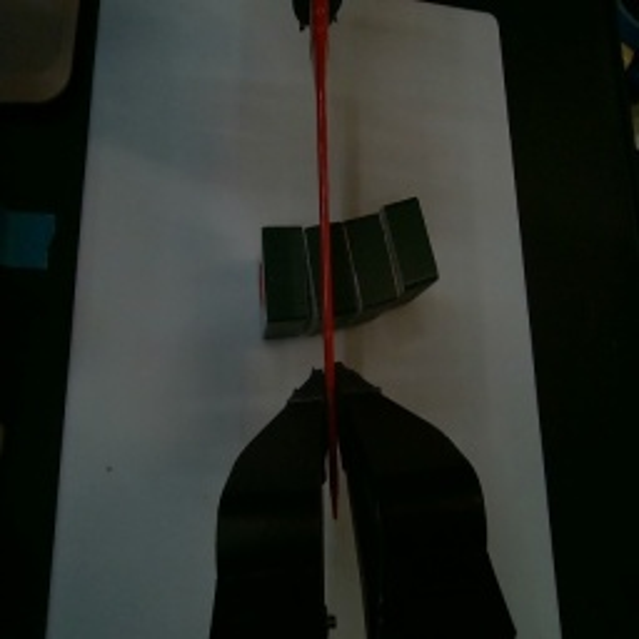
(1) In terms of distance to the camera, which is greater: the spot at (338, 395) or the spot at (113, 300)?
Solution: the spot at (113, 300)
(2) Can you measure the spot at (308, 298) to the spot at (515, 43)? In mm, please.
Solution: ~231 mm
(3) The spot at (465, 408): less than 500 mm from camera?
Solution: yes
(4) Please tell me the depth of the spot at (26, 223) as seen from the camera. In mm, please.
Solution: ~214 mm
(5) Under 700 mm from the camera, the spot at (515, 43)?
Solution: yes
